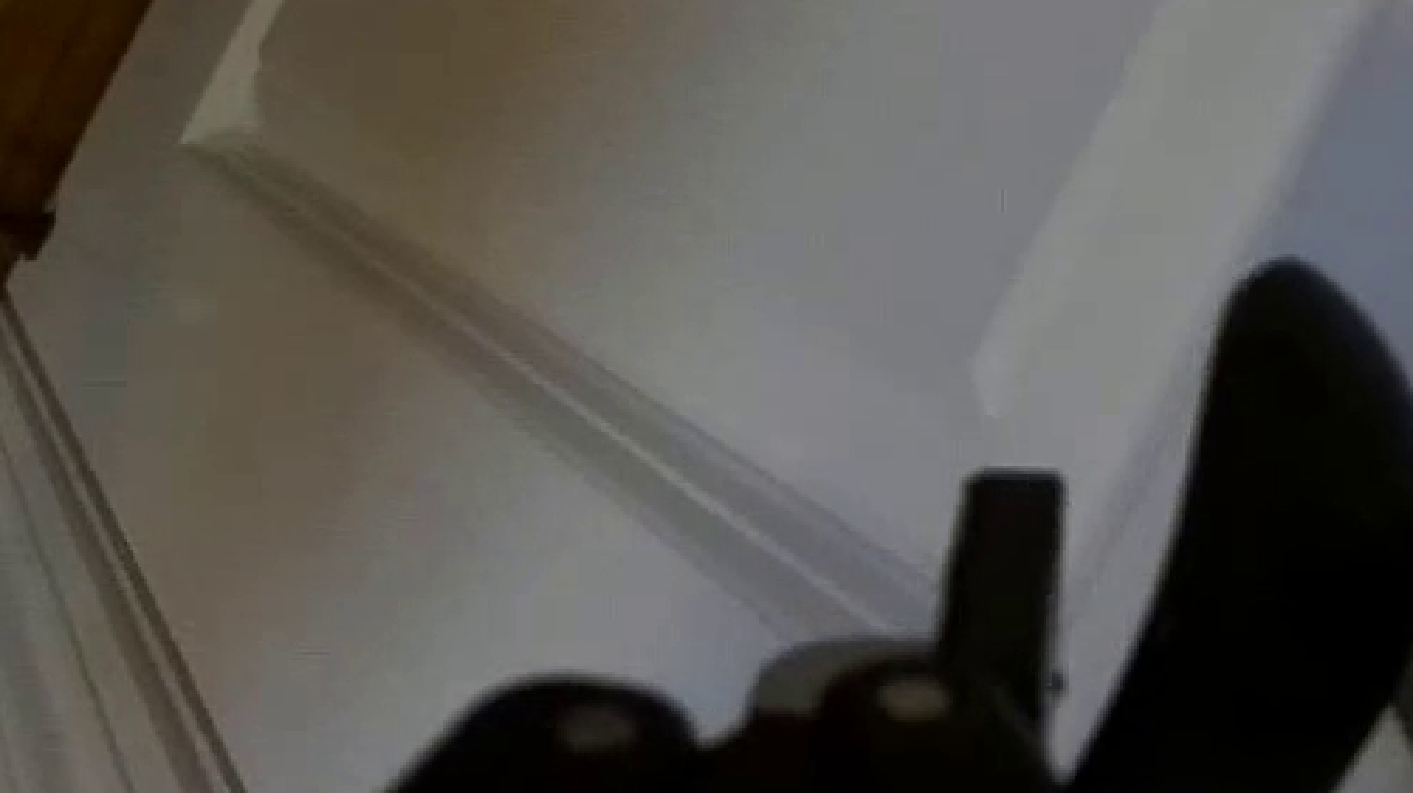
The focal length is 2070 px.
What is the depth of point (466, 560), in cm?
42.6
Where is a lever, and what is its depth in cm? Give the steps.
Location: (1284, 523)
Opposite edges: (1164, 564), (1411, 644)
Size in the image = sqrt((1411 - 1164)^2 + (644 - 564)^2) = 260 px
Physical size ≈ 2.1 cm
Distance = focal length * physical size / size in the image = 2070 * 2.1 / 260 = 16.7 cm
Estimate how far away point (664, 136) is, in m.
0.44
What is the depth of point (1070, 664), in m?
0.27
